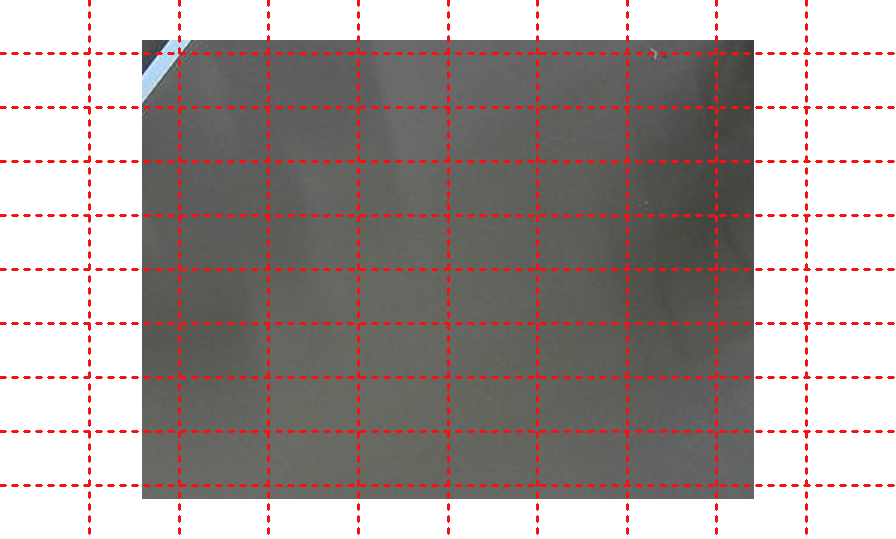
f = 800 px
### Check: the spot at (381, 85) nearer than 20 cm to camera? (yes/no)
No

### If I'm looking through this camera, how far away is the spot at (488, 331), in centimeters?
41.9 cm

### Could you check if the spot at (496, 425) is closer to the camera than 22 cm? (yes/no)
No

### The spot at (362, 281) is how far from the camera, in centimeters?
42.8 cm

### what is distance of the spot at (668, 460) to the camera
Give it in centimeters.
39.9 cm

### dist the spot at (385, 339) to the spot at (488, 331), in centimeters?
5.4 cm

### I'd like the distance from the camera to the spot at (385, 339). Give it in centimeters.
41.9 cm

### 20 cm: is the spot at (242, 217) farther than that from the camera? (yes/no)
Yes

